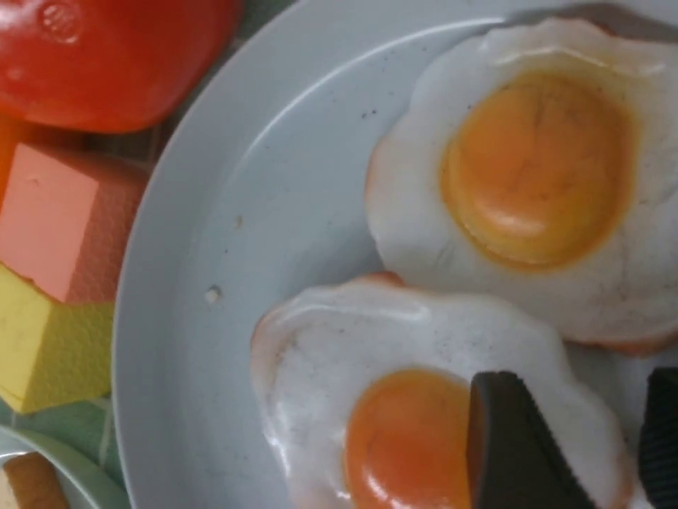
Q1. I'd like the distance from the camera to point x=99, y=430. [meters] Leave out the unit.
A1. 0.215

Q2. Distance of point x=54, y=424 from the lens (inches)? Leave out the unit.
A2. 8.9

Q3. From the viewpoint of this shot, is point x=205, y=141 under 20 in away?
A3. Yes

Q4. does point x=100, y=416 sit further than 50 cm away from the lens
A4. No

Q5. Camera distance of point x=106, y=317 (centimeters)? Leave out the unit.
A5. 19.4

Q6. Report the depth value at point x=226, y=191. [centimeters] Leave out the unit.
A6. 18.2

